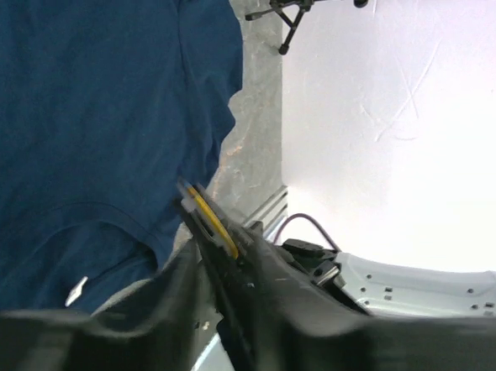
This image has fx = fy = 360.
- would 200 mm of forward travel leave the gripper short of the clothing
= Nope.
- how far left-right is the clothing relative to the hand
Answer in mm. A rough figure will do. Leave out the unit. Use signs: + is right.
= -107
